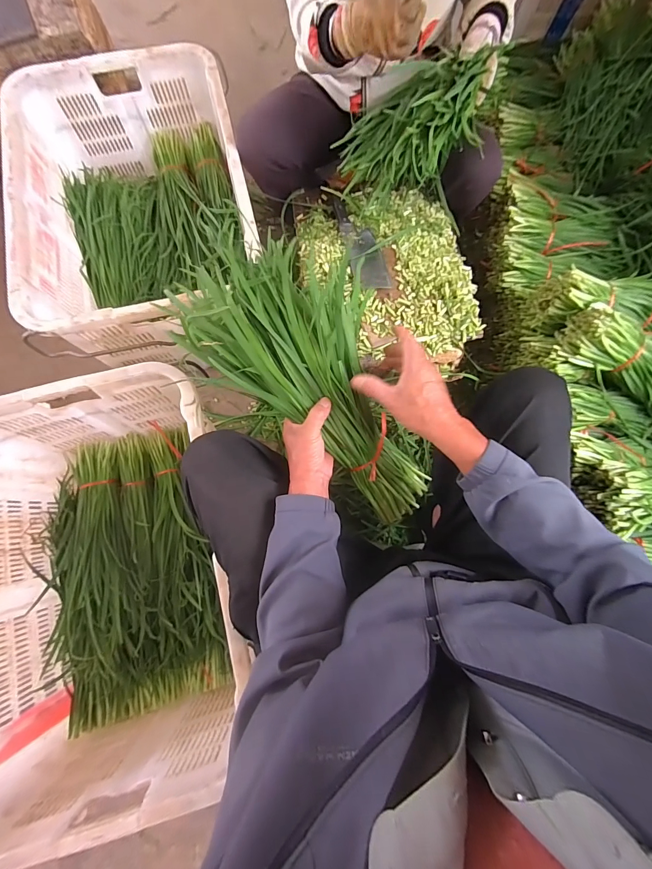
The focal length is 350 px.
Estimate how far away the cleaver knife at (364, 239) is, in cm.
77.2
